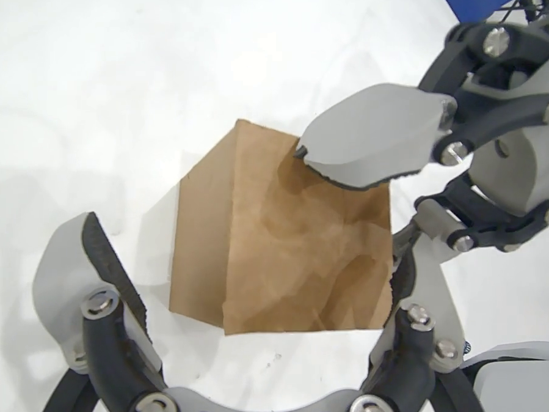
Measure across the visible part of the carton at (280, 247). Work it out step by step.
Real size ≈ 7.6 cm
Endpoints: (278, 332), (285, 132)
Size in the image = √((285 − 278)² + (332 − 132)²) = 200 px
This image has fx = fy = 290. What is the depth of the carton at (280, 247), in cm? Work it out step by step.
Depth = focal length × real size ÷ size in the image = 290 × 7.6 ÷ 200 = 11.0 cm
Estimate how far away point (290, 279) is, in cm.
11.1
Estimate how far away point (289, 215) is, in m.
0.113
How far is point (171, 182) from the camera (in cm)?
17.7
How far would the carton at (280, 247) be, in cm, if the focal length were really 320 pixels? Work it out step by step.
Depth = focal length × real size ÷ size in the image = 320 × 7.6 ÷ 200 = 12.2 cm
